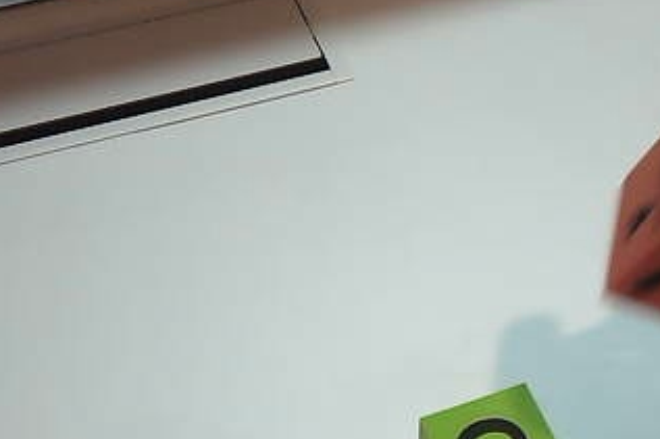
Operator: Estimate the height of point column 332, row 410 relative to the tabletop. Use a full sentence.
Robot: Relative to the tabletop, the height of point column 332, row 410 is 0 millimeters.
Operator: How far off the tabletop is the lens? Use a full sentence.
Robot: The camera is 418 millimeters above the tabletop.
